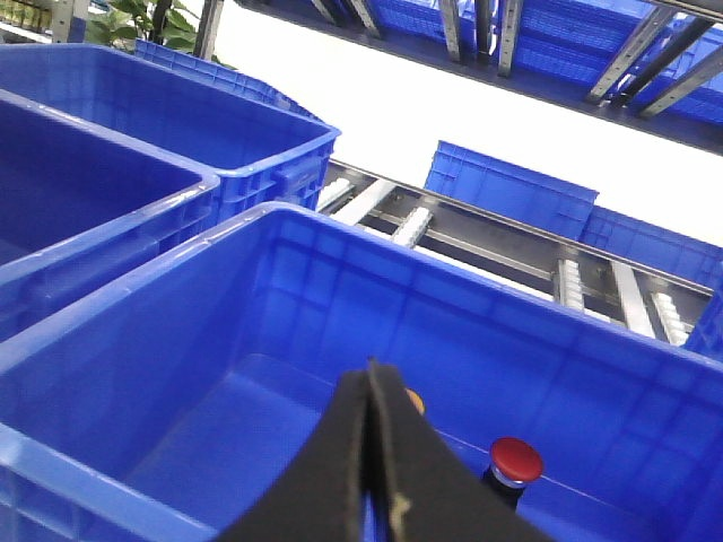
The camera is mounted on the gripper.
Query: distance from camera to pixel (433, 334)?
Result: 483 millimeters
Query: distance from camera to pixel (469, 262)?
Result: 1125 millimeters
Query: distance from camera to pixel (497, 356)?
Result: 472 millimeters
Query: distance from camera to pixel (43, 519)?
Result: 220 millimeters
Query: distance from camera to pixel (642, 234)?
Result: 1741 millimeters
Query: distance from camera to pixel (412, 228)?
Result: 1015 millimeters
